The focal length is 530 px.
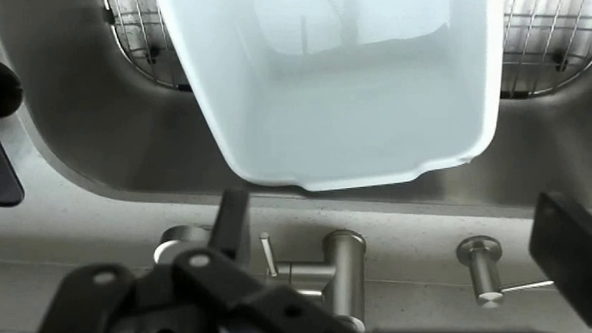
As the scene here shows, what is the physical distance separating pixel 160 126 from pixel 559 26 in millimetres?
547

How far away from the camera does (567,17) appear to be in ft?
2.22

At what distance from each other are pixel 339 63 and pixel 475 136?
0.749 feet

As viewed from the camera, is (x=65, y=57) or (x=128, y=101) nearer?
(x=65, y=57)

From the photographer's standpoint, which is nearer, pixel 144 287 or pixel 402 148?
pixel 144 287

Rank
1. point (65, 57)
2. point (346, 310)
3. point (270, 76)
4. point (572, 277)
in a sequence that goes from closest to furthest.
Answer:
point (572, 277), point (346, 310), point (65, 57), point (270, 76)

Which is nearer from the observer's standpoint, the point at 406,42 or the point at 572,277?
the point at 572,277

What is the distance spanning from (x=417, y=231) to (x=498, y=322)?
15.4 cm

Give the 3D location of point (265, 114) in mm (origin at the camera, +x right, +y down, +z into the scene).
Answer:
(-42, -70, 705)

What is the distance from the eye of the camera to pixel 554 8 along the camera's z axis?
67.3 centimetres

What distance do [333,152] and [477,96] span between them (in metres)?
0.18

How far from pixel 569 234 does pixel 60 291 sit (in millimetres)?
124

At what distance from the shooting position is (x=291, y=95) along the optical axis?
730 mm

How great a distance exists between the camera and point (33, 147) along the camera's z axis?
0.59 meters

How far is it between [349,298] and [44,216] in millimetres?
398

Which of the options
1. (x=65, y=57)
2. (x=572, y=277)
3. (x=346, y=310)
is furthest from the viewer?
(x=65, y=57)

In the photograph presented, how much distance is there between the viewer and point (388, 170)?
611mm

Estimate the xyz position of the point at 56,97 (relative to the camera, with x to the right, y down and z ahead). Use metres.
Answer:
(-0.284, -0.082, 0.621)

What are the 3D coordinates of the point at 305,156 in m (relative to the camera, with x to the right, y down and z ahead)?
(0.011, -0.013, 0.653)

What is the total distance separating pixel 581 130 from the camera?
0.69 m

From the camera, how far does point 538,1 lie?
0.67 metres

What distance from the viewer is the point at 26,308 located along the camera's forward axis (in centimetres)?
67.9

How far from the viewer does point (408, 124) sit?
25.49 inches
